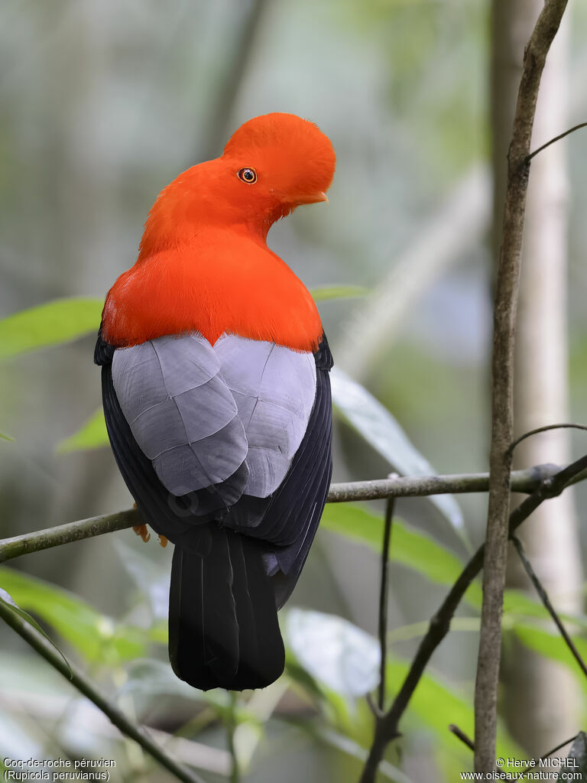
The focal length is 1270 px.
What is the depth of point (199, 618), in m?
0.54
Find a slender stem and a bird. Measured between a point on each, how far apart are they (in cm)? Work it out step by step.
Slender stem: pixel (384, 599), depth ~ 61.7 cm
Bird: pixel (223, 398), depth ~ 59.9 cm
Difference in the image plane ~ 12.4 cm
Depth difference = 61.7 - 59.9 = 1.8 cm
Distance = sqrt(difference in the image plane**2 + depth difference**2) = sqrt(12.4**2 + 1.8**2) = 12.5 cm
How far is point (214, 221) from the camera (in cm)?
70.5
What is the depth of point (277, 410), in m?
0.61
